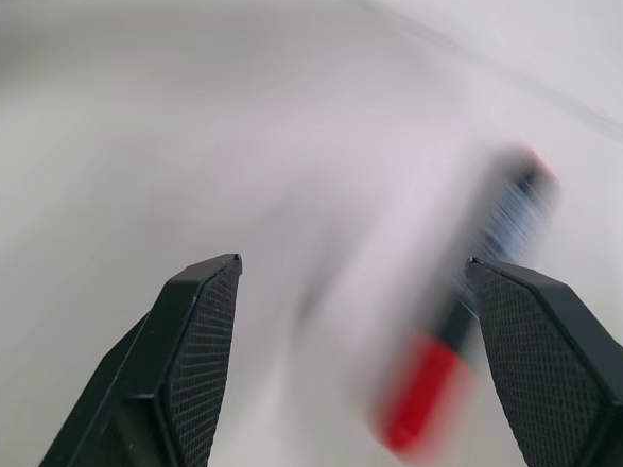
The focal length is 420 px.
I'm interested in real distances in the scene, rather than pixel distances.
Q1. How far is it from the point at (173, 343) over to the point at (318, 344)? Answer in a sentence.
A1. The vector from the point at (173, 343) to the point at (318, 344) has a length of 7.8 cm.

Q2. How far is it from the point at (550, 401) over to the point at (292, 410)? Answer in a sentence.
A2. The vector from the point at (550, 401) to the point at (292, 410) has a length of 7.7 cm.

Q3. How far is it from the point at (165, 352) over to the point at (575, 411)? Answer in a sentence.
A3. The vector from the point at (165, 352) to the point at (575, 411) has a length of 6.2 cm.

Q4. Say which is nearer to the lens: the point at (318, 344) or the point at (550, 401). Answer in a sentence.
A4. Looking at the point at (318, 344) and the point at (550, 401), what sits nearer the lens is the point at (550, 401).

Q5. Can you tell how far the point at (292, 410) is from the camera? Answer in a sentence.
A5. The image puts the point at (292, 410) at a depth of 12.4 cm.

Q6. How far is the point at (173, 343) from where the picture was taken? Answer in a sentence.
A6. In camera coordinates, the point at (173, 343) has a depth of 6.4 cm.

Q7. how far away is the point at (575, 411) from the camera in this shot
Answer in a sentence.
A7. The camera depth at the point at (575, 411) is 6.2 cm.

